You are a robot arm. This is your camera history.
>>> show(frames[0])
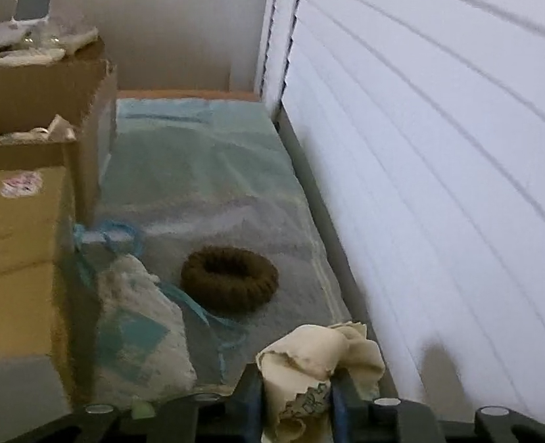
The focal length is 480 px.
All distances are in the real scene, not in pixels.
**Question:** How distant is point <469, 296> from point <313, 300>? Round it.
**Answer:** 10 centimetres.

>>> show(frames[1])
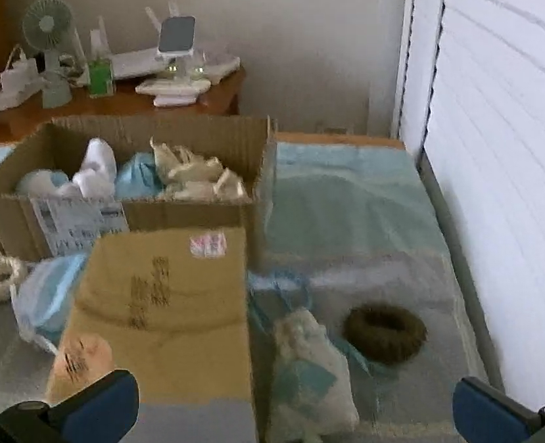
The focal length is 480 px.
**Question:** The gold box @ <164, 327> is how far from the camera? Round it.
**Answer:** 23 centimetres.

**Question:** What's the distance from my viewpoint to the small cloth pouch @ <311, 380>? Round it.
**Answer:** 24 centimetres.

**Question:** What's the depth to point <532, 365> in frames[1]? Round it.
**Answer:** 24 centimetres.

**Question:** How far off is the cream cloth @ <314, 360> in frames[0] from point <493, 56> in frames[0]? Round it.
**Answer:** 12 centimetres.

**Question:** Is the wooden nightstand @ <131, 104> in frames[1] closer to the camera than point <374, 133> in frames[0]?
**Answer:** No.

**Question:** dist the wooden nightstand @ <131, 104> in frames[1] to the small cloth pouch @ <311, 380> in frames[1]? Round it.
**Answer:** 73 centimetres.

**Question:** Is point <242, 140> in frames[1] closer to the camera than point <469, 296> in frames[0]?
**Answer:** No.

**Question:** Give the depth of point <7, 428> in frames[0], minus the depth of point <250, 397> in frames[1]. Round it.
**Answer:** -4 centimetres.

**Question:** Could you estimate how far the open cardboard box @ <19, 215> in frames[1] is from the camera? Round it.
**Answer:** 34 centimetres.

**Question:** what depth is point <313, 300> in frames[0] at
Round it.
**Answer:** 26 centimetres.

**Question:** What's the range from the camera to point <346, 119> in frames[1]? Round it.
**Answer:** 110 centimetres.

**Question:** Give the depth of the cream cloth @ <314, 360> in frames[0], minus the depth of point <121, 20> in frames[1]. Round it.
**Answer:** -88 centimetres.

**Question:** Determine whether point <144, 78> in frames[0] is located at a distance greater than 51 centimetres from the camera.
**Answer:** Yes.

